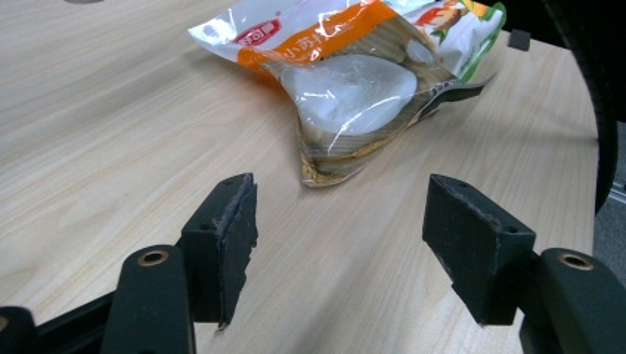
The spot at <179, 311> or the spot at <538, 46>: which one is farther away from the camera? The spot at <538, 46>
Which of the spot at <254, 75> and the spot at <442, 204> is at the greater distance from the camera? The spot at <254, 75>
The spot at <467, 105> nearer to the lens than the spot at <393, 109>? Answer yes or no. No
